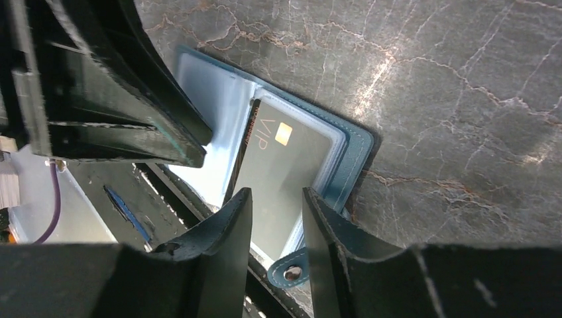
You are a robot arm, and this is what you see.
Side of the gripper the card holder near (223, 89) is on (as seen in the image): left
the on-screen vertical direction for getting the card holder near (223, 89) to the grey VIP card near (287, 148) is down
